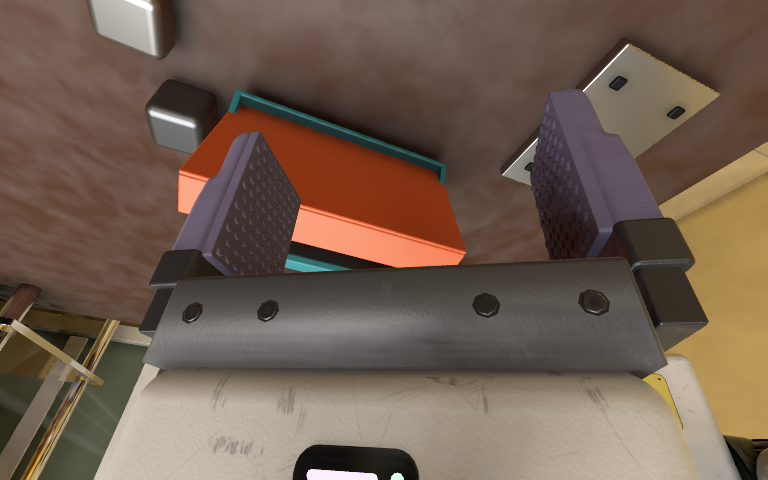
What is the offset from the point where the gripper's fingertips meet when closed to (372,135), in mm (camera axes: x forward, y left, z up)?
(210, 18, 72)

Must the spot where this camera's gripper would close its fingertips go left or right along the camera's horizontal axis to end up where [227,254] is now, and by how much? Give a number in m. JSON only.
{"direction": "left", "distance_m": 0.052}

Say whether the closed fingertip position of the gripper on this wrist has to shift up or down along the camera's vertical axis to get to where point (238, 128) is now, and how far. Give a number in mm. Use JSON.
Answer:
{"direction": "up", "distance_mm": 55}

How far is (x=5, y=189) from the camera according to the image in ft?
1.461

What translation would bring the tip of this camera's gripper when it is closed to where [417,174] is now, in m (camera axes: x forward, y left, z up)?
(0.198, -0.025, 0.031)

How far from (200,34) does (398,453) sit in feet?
1.066

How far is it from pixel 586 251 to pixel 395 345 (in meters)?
0.053

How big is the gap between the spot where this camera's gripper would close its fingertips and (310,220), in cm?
12.1

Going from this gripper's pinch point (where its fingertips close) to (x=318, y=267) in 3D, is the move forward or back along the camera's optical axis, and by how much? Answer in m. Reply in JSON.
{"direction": "forward", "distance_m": 0.144}

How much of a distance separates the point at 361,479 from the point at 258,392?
23mm

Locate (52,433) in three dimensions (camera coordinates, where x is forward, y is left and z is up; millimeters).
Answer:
(944, 912, -532)

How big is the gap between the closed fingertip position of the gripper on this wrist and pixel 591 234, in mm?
71

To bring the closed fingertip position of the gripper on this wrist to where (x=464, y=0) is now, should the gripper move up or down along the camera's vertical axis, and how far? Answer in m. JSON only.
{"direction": "up", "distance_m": 0.135}

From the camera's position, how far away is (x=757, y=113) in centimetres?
29.3

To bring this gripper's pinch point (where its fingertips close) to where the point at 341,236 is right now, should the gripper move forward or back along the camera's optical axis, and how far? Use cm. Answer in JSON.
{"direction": "forward", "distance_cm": 11.6}

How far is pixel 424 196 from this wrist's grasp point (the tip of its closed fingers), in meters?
0.173

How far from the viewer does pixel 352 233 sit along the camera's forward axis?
0.242 metres

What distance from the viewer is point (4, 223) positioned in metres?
0.513

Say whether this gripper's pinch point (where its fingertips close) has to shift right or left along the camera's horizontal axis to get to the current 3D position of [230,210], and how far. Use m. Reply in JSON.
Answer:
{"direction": "left", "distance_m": 0.052}

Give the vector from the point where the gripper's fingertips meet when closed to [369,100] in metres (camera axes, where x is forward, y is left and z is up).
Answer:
(0.179, 0.019, 0.093)
